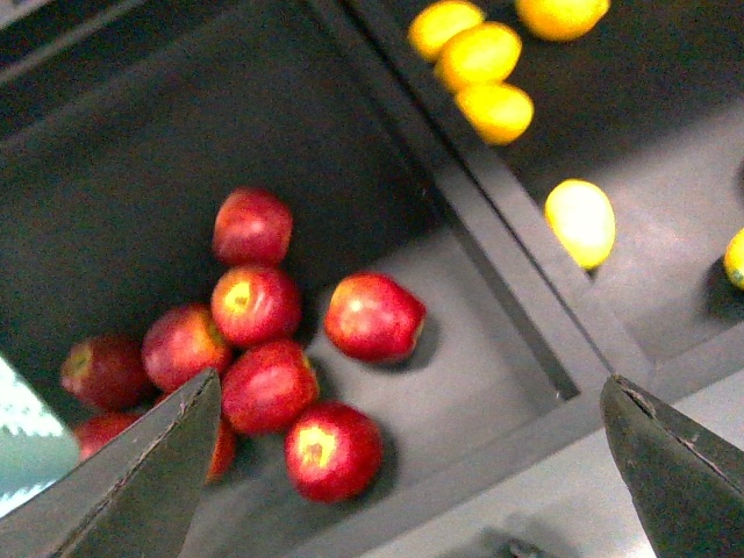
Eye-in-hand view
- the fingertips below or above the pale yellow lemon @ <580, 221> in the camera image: below
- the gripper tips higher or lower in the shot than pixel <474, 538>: higher
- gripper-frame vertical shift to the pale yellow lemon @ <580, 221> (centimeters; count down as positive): 7
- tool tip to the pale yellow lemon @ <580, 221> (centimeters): 33
